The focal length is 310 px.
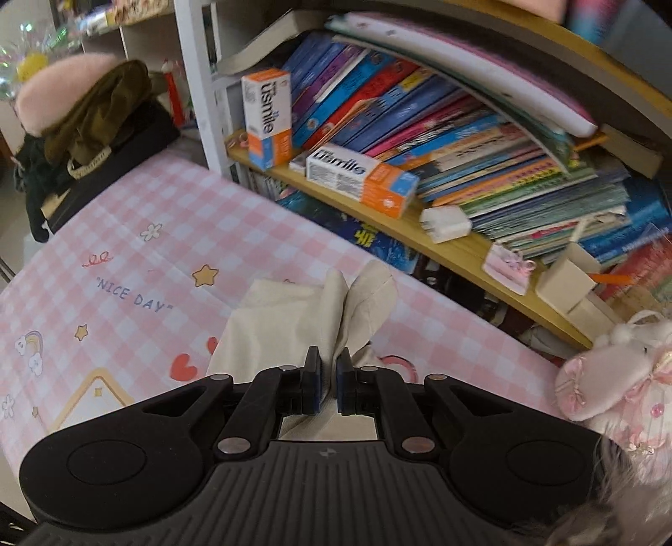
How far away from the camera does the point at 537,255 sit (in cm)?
33.7

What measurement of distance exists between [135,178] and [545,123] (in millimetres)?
653

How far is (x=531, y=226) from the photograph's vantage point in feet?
1.061

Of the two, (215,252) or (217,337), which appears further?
(215,252)

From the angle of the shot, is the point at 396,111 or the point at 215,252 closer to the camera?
the point at 396,111

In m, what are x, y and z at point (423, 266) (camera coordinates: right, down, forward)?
(0.133, -0.018, 0.407)

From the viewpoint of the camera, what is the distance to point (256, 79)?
0.335 m

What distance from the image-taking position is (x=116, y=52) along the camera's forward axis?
501 mm

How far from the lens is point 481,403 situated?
0.235ft

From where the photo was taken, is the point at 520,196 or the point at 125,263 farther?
the point at 125,263

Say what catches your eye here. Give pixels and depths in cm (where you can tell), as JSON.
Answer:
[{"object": "bag", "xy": [83, 143], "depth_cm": 41.8}, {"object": "pink plush toy", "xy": [609, 377]}, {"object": "wooden bookshelf", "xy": [461, 248], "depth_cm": 37.2}, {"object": "cream garment", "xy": [294, 319]}]

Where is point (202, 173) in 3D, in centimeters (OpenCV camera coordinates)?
(-22.0, -19.1, 51.2)

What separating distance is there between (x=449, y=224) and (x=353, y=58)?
242 millimetres

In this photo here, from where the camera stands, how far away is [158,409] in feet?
0.214

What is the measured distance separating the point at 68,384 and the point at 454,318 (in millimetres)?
498

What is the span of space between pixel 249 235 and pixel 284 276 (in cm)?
8.8

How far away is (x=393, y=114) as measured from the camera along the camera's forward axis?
1.136 ft

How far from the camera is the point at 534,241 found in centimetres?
33.1
